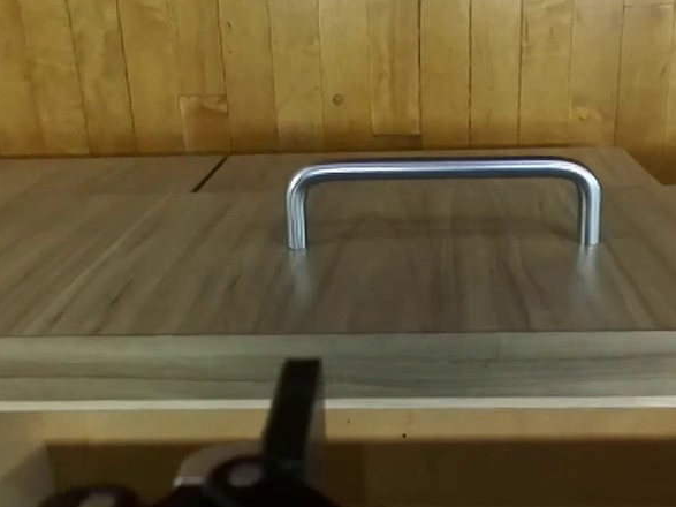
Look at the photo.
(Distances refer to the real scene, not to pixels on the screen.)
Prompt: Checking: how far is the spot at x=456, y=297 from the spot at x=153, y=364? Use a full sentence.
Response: Going straight from the spot at x=456, y=297 to the spot at x=153, y=364 covers 9.1 cm.

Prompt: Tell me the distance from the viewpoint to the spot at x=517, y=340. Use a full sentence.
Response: The spot at x=517, y=340 appears at a camera distance of 23.0 cm.

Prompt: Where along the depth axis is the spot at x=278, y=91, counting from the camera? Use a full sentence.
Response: The depth of the spot at x=278, y=91 is 98.4 cm.

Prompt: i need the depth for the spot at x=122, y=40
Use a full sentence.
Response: Seen from the camera, the spot at x=122, y=40 lies at a depth of 98.7 cm.

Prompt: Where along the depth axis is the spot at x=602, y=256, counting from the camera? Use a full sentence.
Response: The spot at x=602, y=256 sits 28.3 cm from the camera.

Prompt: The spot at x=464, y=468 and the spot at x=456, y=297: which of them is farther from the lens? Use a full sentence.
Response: Of the spot at x=464, y=468 and the spot at x=456, y=297, the camera is farther from the spot at x=464, y=468.

